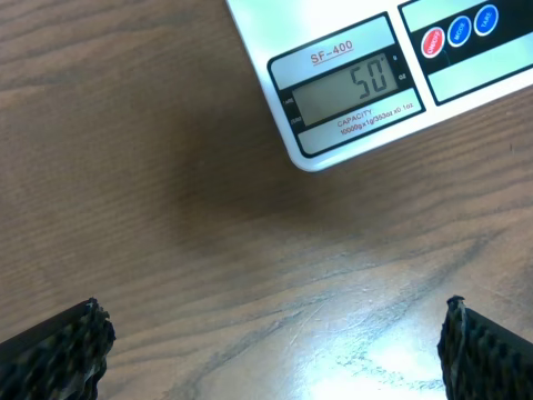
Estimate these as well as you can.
What would it take, sideways and vertically, for the arm to point at the scale display at (375, 68)? No need to be exact. -> 5 centimetres to the right, then 5 centimetres up
How much does the wrist need to advance for the fingertips to be even with the scale display at (375, 68)? No need to be exact. -> 12 centimetres
